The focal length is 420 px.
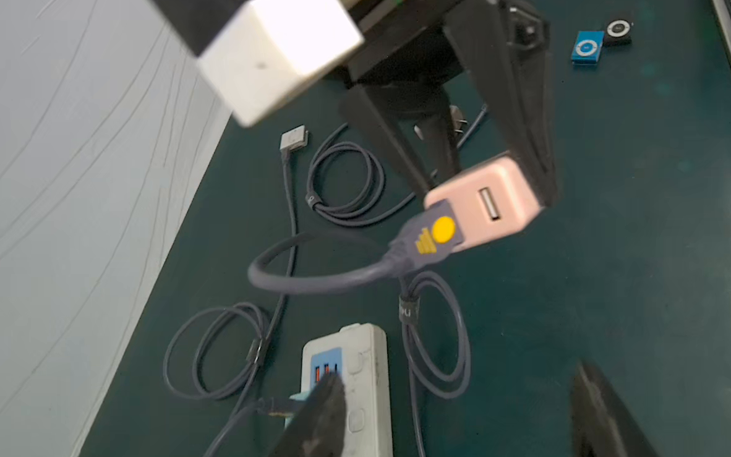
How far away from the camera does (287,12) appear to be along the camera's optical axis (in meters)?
0.095

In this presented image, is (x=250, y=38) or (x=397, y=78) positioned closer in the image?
(x=250, y=38)

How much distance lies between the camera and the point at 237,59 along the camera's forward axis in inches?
3.78

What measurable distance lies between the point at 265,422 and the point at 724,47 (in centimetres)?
57.1

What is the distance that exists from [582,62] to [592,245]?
20.2cm

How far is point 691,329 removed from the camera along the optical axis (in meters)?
0.283

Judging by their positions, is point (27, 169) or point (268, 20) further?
point (27, 169)

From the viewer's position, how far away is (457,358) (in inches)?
14.84

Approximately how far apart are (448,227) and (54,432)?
24.32 inches

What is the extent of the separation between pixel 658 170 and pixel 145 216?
669mm

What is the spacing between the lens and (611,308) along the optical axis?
31.9cm

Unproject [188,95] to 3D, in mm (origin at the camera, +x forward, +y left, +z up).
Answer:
(729, 286, 212)

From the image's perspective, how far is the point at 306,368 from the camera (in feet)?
1.399

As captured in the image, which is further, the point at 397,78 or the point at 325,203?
the point at 325,203

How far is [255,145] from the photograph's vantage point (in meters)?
0.681

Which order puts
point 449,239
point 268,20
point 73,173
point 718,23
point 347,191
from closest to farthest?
point 268,20, point 449,239, point 718,23, point 347,191, point 73,173

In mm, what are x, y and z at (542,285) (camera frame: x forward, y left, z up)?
(356, -156, -46)

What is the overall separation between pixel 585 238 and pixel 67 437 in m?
0.635

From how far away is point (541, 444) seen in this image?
1.042 ft

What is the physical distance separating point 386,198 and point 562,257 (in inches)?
8.40

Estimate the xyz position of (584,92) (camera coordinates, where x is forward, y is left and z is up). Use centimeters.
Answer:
(39.8, -23.3, 13.5)

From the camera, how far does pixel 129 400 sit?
589 millimetres

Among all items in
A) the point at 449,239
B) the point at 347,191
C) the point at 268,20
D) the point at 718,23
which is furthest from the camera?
the point at 347,191
